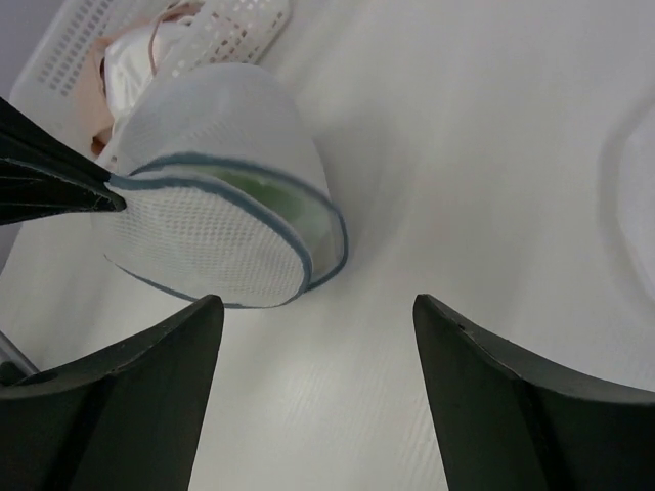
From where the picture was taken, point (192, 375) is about 11.5 cm away.
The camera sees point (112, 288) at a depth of 49.0 cm.
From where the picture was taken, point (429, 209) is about 32.0 cm away.
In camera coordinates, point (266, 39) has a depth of 43.7 cm.
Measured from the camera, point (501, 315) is 27.8 cm away.
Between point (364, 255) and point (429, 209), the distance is 6.5 cm.
